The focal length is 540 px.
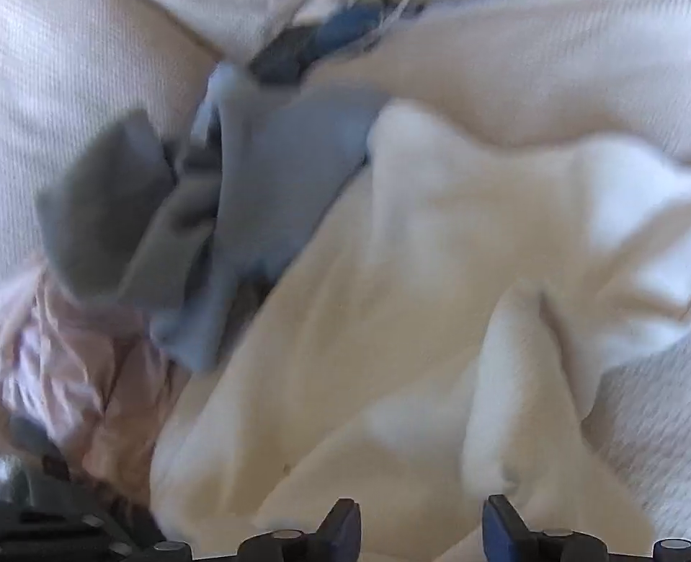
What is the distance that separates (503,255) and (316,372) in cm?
14.1

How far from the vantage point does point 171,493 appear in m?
0.346

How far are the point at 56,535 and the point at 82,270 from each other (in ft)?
0.655

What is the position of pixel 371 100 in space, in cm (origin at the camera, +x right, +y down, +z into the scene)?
(1.9, -15.9, 45.6)

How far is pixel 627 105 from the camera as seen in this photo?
0.355 metres

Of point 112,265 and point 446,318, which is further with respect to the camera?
point 112,265

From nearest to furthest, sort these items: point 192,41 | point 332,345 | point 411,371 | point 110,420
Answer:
point 411,371 → point 332,345 → point 110,420 → point 192,41

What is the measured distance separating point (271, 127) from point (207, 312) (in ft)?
0.498

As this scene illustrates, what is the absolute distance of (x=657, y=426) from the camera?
9.29 inches

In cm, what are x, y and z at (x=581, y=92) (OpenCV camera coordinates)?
(17.9, -15.7, 38.3)

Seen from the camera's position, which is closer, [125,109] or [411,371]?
[411,371]

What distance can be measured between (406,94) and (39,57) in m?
0.460

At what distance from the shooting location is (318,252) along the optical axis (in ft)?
1.282

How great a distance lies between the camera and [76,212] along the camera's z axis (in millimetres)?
357

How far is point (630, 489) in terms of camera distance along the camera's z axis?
8.83 inches

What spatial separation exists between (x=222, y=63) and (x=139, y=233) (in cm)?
43.6

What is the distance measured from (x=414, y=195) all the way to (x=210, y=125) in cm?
18.8

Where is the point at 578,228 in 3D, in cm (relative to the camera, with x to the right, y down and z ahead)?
(13.9, -3.6, 30.7)

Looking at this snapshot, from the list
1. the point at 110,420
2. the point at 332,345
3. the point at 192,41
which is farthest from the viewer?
the point at 192,41

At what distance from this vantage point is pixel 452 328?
312mm

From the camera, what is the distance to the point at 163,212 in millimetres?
368

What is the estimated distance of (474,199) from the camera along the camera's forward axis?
1.188ft

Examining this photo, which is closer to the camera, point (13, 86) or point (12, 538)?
point (12, 538)
